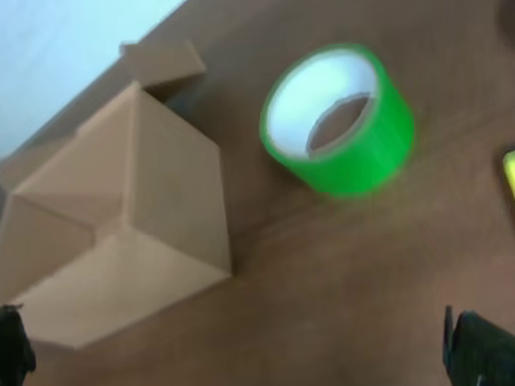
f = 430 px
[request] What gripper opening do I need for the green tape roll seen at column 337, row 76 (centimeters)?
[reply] 7.8 centimetres
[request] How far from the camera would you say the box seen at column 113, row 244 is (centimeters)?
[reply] 27.7 centimetres
